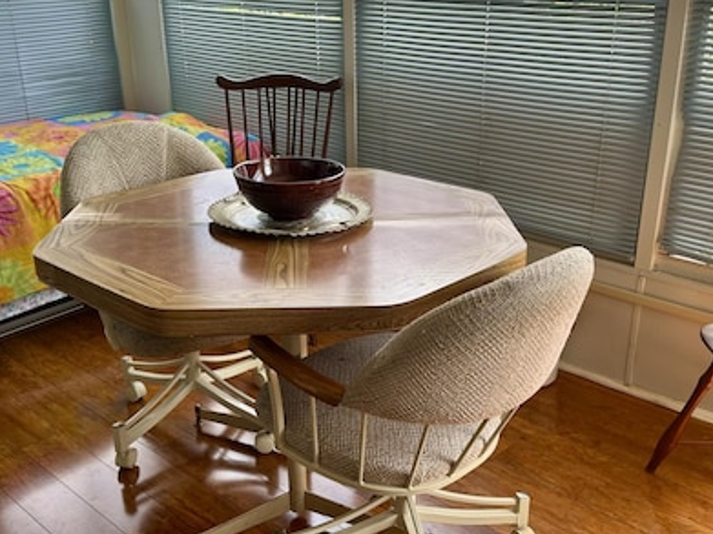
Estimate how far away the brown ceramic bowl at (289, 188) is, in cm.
184.1
